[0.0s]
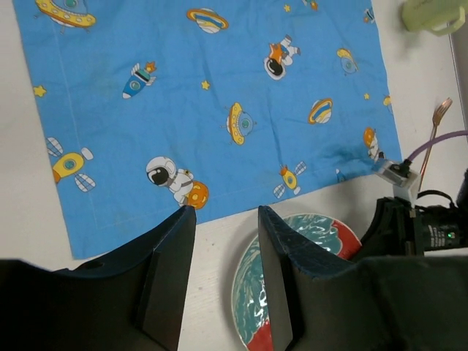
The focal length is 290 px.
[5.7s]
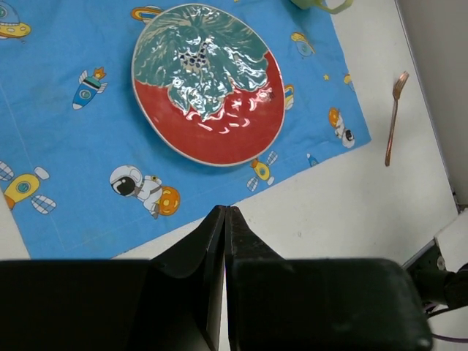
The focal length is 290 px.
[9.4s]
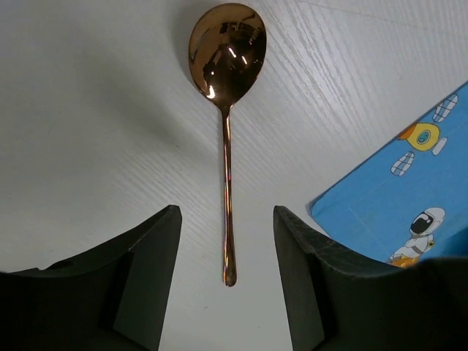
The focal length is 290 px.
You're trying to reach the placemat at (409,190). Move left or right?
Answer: Right
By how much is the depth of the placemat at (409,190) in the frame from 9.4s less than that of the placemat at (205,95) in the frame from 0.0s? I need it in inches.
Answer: 5.2 inches
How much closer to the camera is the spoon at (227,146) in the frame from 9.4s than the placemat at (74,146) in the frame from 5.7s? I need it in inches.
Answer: 4.9 inches
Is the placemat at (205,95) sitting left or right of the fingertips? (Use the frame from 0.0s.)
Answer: Left
